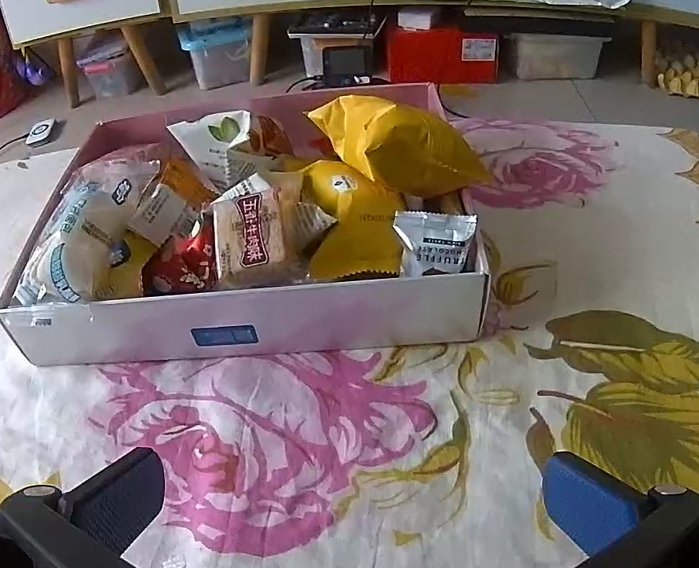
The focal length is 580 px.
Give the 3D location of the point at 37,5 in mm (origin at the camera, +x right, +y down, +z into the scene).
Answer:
(-655, -592, 1001)

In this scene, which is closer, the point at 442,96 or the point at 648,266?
the point at 648,266

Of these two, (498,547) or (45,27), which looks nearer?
(498,547)

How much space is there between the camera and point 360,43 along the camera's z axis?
111.4 centimetres

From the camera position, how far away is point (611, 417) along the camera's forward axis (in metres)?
0.254

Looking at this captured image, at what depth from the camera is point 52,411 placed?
278 millimetres

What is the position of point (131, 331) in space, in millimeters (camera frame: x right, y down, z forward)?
(-109, 23, 276)

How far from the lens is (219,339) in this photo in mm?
280

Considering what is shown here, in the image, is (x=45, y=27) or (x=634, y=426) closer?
(x=634, y=426)

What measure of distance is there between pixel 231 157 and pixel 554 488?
26.8cm

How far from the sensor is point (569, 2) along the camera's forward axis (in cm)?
98.4

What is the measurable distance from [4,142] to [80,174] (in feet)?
3.490

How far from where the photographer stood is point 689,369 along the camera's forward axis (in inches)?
10.56

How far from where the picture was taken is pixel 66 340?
0.281 m

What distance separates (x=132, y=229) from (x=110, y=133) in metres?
0.137

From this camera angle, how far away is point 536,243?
34.3cm

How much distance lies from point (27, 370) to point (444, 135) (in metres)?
0.264
